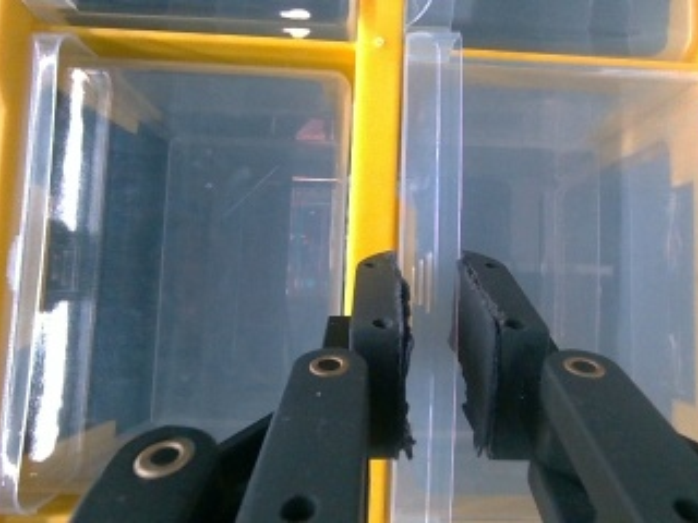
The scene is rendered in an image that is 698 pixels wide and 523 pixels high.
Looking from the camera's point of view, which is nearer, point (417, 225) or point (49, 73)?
point (417, 225)

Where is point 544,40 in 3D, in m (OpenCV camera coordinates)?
(0.046, -0.053, 0.108)

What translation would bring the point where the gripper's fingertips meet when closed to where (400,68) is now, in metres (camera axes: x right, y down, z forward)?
(-0.005, -0.057, 0.009)

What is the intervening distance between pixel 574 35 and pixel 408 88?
48mm

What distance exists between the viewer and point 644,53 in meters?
0.110

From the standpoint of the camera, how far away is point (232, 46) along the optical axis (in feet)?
0.391

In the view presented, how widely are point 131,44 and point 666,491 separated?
0.473ft

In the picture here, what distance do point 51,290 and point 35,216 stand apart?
18 mm

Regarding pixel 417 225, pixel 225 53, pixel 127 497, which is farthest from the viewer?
pixel 225 53

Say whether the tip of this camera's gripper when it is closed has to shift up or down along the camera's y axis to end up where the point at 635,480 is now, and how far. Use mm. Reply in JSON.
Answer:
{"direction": "down", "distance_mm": 16}

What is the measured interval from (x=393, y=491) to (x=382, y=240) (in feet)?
0.164

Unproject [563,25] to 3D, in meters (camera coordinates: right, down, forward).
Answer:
(0.052, -0.057, 0.110)

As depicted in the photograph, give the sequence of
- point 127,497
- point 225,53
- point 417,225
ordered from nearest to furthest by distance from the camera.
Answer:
point 127,497
point 417,225
point 225,53

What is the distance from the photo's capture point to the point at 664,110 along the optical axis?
112 mm

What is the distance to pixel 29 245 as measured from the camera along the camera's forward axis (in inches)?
4.65

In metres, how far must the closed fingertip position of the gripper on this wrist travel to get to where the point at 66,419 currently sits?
0.092

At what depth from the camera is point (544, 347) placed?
0.237 ft

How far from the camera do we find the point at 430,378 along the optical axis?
0.090 meters

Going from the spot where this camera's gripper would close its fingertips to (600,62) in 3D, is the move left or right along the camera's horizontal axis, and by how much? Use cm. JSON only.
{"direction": "right", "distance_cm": 3.8}

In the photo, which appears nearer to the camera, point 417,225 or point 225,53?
point 417,225

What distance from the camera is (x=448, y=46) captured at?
0.094 metres

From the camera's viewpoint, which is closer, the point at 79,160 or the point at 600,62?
the point at 600,62

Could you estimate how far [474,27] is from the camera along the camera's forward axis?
10.9cm

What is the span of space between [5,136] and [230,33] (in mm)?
59

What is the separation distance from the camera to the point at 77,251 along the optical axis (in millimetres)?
127

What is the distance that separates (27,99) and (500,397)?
5.05 inches

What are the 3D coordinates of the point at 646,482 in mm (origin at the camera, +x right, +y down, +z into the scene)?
(32, 24, 48)
